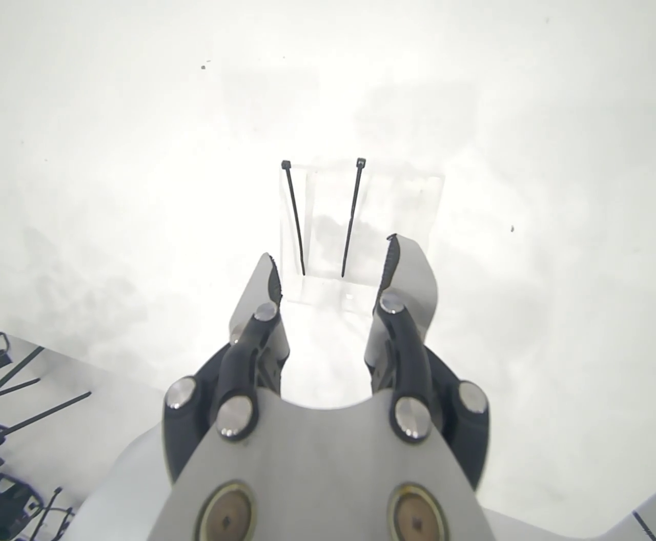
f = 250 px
How distant is the spot at x=280, y=210 from the table located at x=127, y=102, in centimetres?
Answer:
15.1 cm
How distant is the spot at x=496, y=76 from the spot at x=528, y=220, in centimetres?
Answer:
9.0 cm
How distant is the spot at x=372, y=41 from the spot at x=216, y=33, in centimetres?
Answer:
10.5 cm
How distant is the spot at x=384, y=226 from the spot at x=274, y=36, in centimetres?
Answer:
14.3 cm
